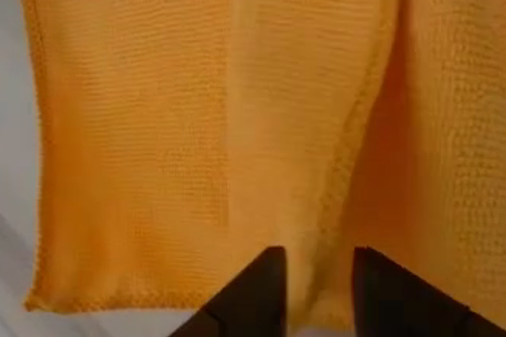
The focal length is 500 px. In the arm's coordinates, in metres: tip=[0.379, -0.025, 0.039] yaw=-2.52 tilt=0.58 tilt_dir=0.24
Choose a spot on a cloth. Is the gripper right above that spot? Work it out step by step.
Cloth: at (398, 79)
Where the gripper would land: (385, 241)
Offset right in the image ≈ 0.007 m
Offset up in the image ≈ 0.043 m
Image right, in the arm's axes = (cos(yaw), sin(yaw)) = (cos(-2.52), sin(-2.52)) = (-0.813, -0.582)
Image up, in the arm's axes = (-sin(yaw), cos(yaw)) = (0.582, -0.813)
Move = offset right × image right + offset up × image up = 0.007 × (-0.813, -0.582) + 0.043 × (0.582, -0.813) = (0.019, -0.039) m
Goal = tip + move = (0.379, -0.025) + (0.019, -0.039) = (0.398, -0.064) m
Length of the move = √(0.019² + (-0.039)²) = 0.043 m
Lined up (within 0.02 m)? 0.043 ≥ 0.02, so no
